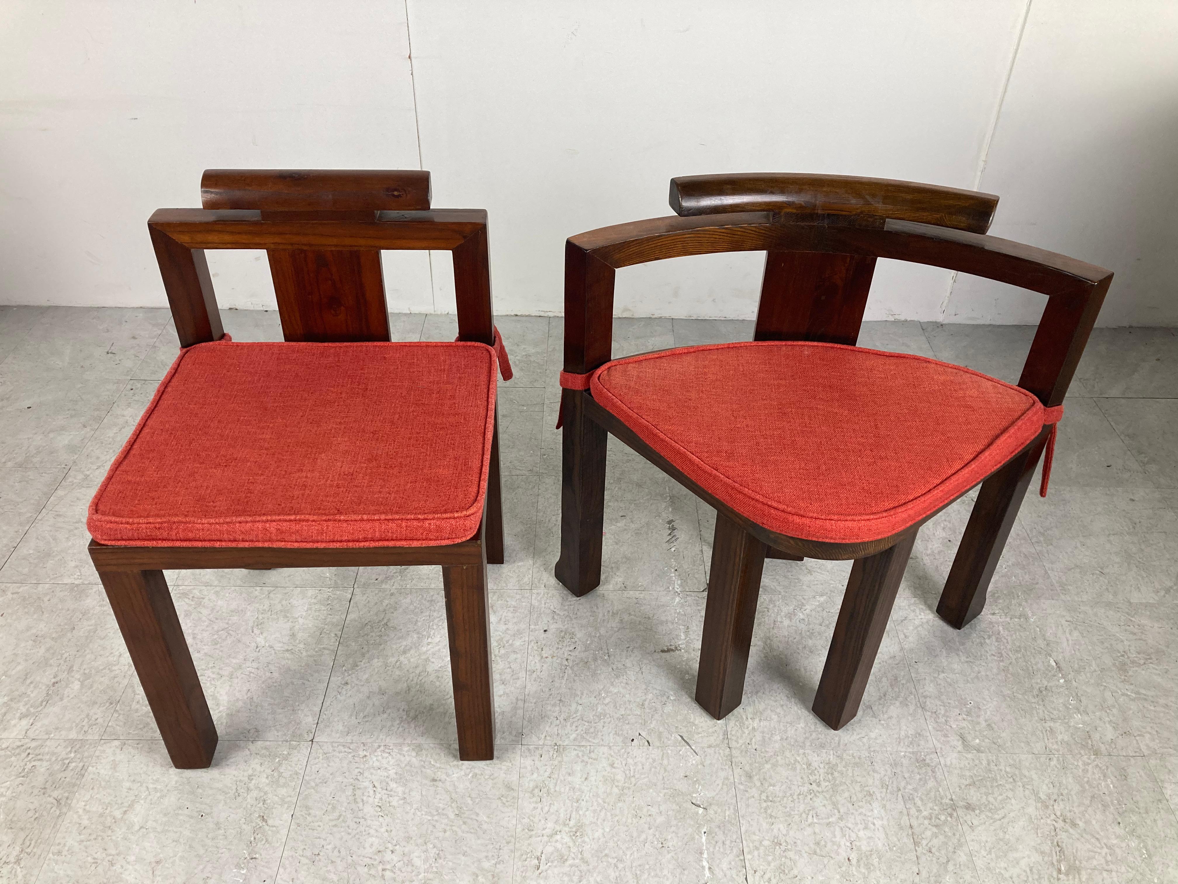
Width across the wooden chair at <309, 429>, please. Give it in m.

Maybe 0.38m.

Please give distance of the red seat cushion at <820, 430> from the chair backrest at <833, 258>. Give it in m.

The distance is about 0.28m.

For this image, determine the depth of the red seat cushion at <820, 430>. Give it in m.

About 1.33m.

